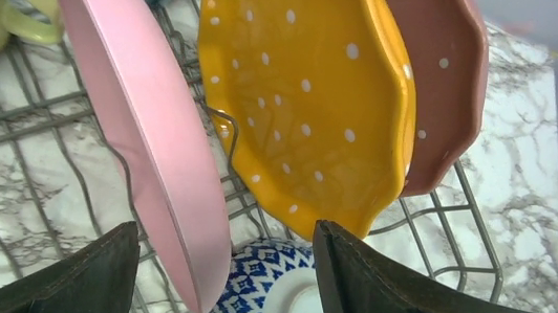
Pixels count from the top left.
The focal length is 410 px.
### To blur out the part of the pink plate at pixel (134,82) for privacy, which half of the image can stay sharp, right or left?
right

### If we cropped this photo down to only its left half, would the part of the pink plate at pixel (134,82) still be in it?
yes

